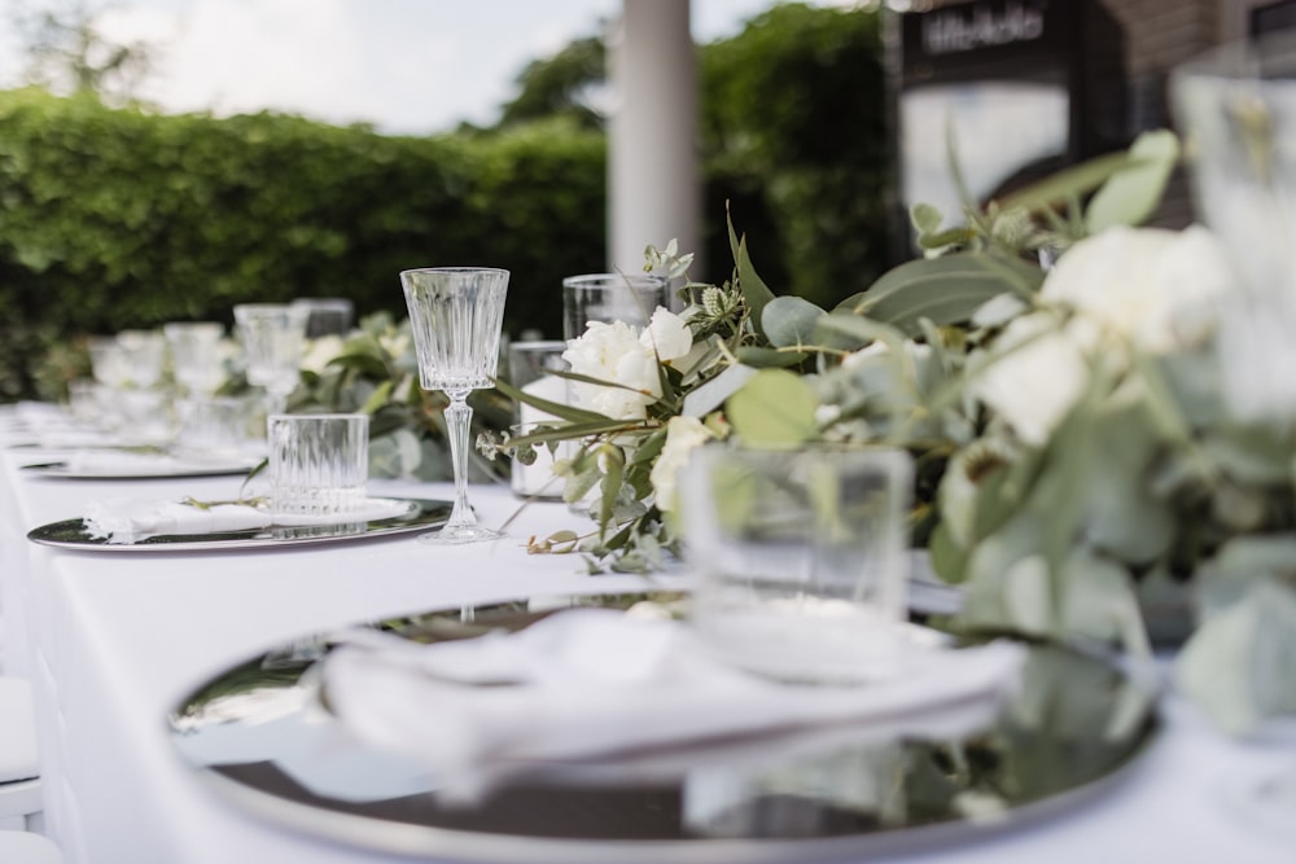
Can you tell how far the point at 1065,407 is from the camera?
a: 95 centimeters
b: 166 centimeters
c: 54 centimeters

a

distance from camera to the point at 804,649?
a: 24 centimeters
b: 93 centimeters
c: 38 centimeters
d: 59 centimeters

b

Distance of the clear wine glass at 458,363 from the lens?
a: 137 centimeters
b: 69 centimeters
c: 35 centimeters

a

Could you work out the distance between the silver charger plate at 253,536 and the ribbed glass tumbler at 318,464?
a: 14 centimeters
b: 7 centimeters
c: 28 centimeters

a

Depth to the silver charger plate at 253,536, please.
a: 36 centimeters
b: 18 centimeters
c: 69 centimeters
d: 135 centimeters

d

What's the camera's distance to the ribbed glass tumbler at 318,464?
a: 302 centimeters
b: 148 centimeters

b

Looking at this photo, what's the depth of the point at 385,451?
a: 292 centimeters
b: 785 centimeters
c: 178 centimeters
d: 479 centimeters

c

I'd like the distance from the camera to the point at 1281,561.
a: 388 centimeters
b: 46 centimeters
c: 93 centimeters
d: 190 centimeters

c

